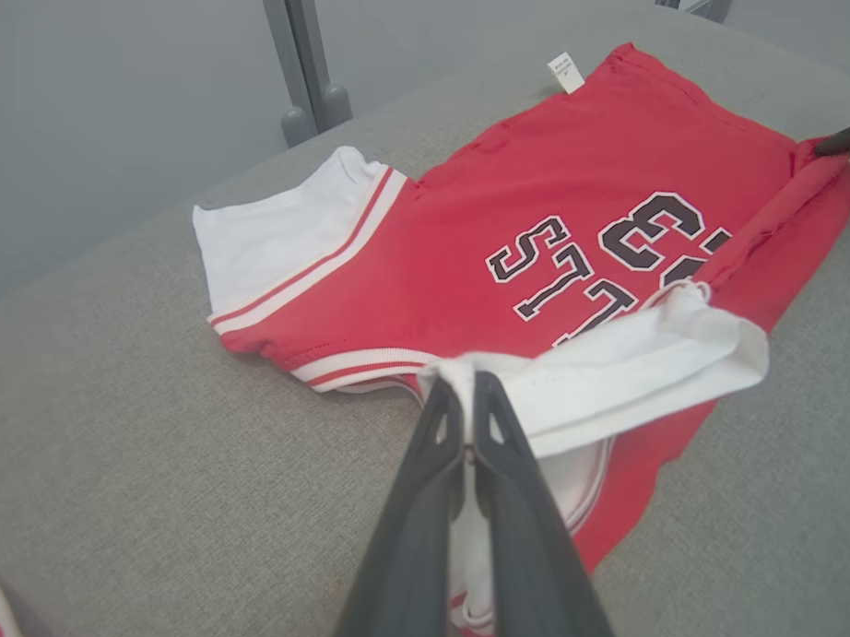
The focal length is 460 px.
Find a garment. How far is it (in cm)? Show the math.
Pixel: (621, 192)
Endpoints: (206, 272), (847, 161)
Span in the image = sqrt((847 - 206)^2 + (272 - 161)^2) = 651 px
Actual span: about 44.2 cm
Depth = focal length * actual span / span in the image = 460 * 44.2 / 651 = 31.2 cm
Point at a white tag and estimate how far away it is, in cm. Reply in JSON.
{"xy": [560, 65], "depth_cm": 37.6}
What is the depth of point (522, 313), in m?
0.253
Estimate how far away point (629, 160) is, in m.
0.326
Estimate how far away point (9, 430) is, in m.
0.218
